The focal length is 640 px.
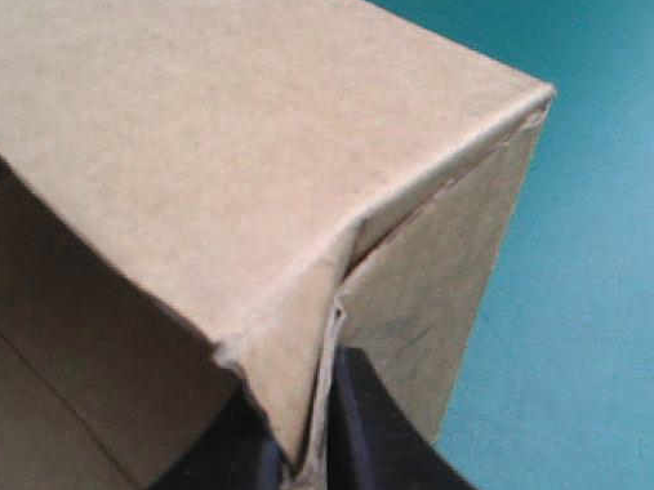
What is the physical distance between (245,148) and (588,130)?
0.32 metres

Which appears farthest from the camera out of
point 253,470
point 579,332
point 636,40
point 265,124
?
point 636,40

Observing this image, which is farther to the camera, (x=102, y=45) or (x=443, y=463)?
(x=102, y=45)

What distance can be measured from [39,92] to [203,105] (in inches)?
1.34

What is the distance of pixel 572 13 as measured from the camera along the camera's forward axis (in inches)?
17.75

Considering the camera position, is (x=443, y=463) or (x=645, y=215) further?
(x=645, y=215)

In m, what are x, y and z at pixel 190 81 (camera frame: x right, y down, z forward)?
(-0.030, -0.036, 0.137)

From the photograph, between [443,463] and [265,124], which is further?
[265,124]

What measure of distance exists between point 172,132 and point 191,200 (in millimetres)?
20

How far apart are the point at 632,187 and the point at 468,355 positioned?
142 mm

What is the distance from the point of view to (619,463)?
276 mm

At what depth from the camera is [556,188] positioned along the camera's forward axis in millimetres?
361

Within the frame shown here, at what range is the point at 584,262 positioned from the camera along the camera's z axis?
33.3cm

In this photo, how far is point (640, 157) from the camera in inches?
14.67

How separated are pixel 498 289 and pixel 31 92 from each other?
25.0cm

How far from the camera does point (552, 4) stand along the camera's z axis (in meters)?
0.46

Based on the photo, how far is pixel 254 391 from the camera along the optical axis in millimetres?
88

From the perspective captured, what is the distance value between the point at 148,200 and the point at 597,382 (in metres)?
0.25

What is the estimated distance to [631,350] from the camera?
30.5 cm

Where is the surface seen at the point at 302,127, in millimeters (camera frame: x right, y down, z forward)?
(-5, -24, 131)

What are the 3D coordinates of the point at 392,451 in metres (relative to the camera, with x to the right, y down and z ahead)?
(0.008, 0.027, 0.084)

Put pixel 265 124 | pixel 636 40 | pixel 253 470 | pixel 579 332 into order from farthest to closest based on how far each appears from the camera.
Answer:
pixel 636 40 > pixel 579 332 > pixel 265 124 > pixel 253 470

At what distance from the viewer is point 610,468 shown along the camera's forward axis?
10.82 inches
